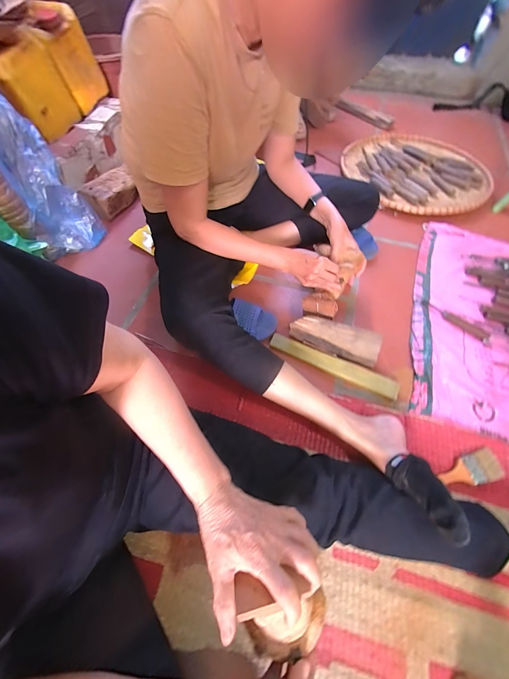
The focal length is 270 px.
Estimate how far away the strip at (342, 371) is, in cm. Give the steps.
Edge pixels: (270, 341), (399, 392)
Physical size ~ 30.5 cm
Size in pixels = sqrt((399 - 270)**2 + (392 - 341)**2) = 139 px
Distance from the camera = focal length * physical size / size in pixels = 270 * 30.5 / 139 = 59.2 cm
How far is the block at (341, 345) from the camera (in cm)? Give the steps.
Edge pixels: (290, 323), (379, 353)
Physical size ~ 21.0 cm
Size in pixels = sqrt((379 - 290)**2 + (353 - 323)**2) = 94 px
Distance from the camera = focal length * physical size / size in pixels = 270 * 21.0 / 94 = 60.3 cm
